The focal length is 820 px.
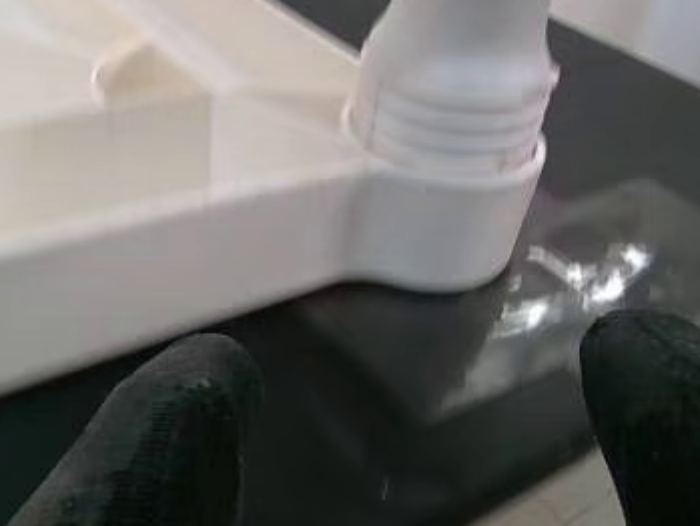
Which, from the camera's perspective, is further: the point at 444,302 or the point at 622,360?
the point at 444,302

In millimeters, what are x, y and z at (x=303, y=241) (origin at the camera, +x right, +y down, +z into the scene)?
(-11, -5, 193)

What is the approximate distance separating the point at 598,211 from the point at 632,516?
194 millimetres

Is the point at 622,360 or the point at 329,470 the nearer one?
the point at 622,360

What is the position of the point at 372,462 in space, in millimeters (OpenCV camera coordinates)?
(4, 41, 167)

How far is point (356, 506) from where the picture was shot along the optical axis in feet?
0.516

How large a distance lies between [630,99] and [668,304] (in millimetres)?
146

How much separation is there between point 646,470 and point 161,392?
48mm

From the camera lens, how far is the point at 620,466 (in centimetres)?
8.6

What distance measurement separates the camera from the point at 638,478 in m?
0.082

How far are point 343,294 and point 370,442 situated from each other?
0.050 meters

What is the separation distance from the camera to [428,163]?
0.612 ft

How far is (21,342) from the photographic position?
0.526 ft

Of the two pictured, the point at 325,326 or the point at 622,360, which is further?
the point at 325,326

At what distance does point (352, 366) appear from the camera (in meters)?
0.190

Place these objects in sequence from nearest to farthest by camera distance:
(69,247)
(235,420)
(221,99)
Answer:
1. (235,420)
2. (69,247)
3. (221,99)

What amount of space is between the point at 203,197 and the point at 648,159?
0.197 m

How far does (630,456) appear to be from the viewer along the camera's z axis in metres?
0.084

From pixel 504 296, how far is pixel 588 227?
0.053 m

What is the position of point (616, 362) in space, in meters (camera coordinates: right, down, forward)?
(0.029, 0.011, 0.089)

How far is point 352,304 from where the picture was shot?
0.684 ft

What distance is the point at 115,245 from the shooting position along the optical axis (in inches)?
6.26

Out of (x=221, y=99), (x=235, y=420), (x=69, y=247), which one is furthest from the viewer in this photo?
(x=221, y=99)
